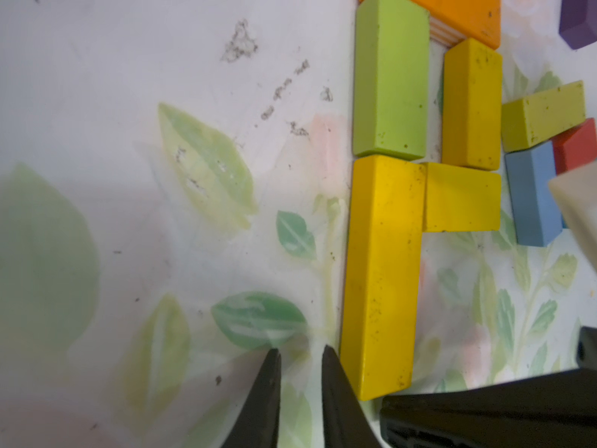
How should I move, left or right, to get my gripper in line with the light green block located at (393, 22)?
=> My answer: right.
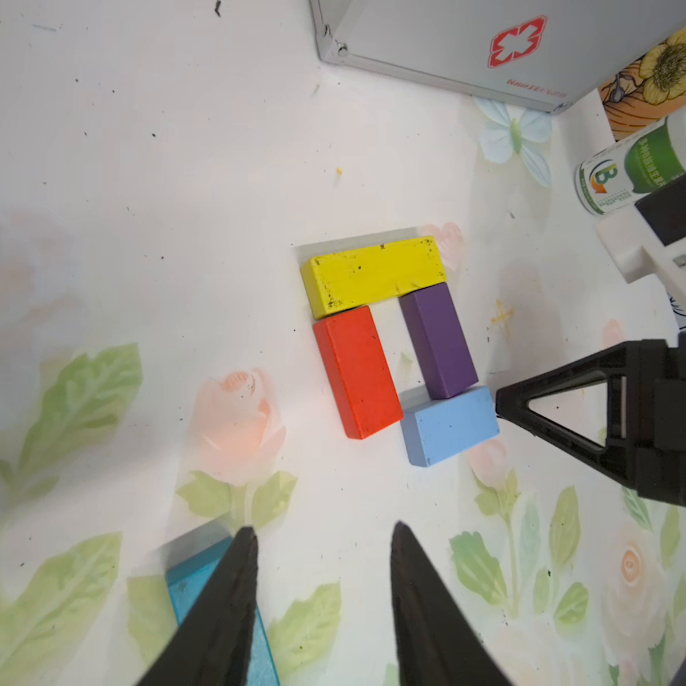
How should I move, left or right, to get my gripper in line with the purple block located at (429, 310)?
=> My answer: right.
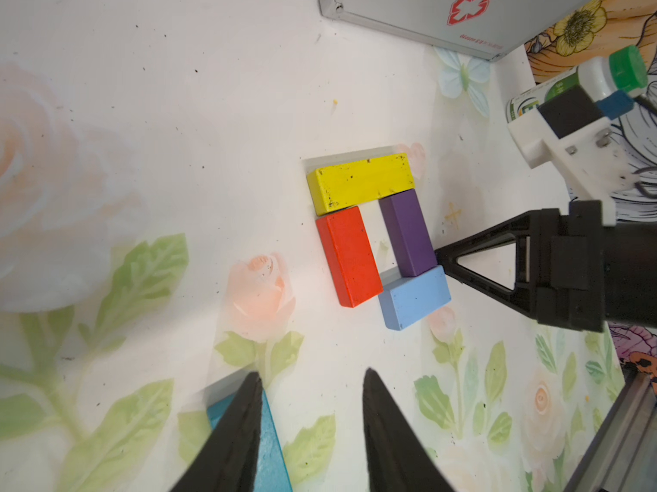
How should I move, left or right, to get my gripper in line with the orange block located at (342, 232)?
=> My answer: right.
